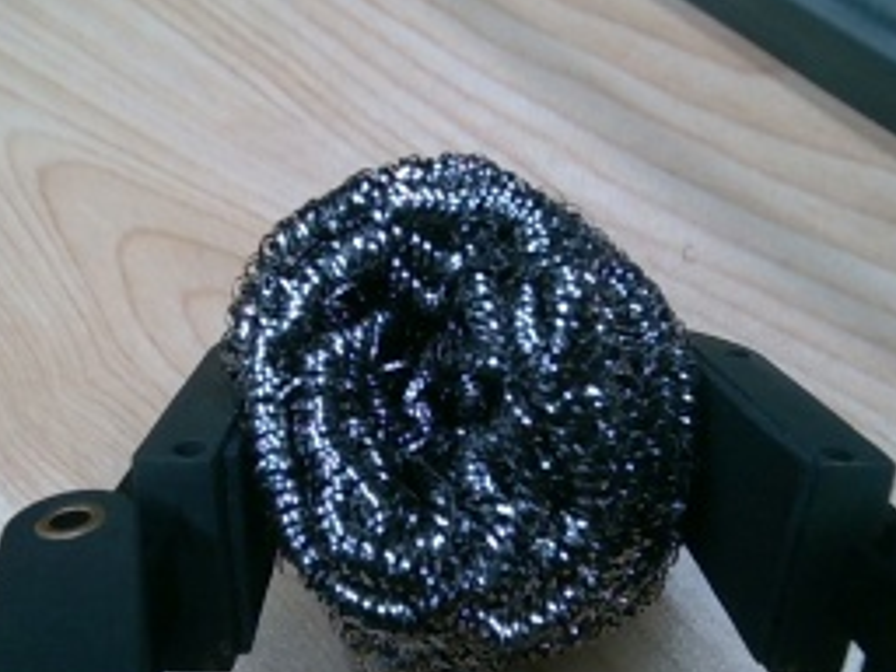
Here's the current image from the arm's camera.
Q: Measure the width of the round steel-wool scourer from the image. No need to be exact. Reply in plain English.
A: Something like 2 inches.
